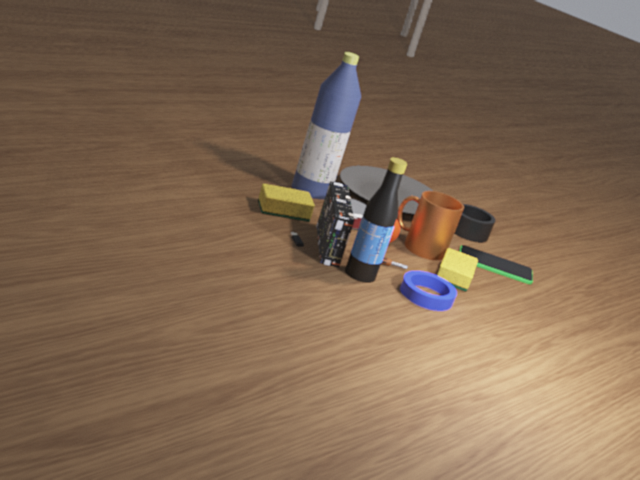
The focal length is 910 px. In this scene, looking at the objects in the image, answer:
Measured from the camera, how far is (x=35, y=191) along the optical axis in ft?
5.286

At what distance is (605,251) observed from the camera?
2170 mm

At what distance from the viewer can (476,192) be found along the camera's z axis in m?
2.295

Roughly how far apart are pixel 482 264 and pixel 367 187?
0.364 metres

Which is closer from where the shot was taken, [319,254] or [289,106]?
[319,254]

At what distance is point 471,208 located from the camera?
2044 mm

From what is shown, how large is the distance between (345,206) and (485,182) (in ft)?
2.652

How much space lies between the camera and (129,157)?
186.9 centimetres

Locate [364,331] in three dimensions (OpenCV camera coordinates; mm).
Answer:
(73, 151, 1492)

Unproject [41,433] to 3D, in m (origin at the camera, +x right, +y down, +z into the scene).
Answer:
(-0.325, 0.226, 1.059)

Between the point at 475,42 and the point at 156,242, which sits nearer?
the point at 156,242

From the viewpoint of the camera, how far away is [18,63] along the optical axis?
2.196m

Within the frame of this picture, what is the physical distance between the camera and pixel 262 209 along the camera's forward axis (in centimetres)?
179.9

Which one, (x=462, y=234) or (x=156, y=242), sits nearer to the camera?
(x=156, y=242)

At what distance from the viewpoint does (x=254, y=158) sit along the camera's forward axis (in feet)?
6.782

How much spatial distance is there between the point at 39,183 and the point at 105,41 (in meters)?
1.039

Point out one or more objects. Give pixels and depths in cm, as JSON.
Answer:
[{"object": "phone", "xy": [499, 265], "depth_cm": 188.5}]

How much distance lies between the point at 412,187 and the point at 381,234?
0.561 m
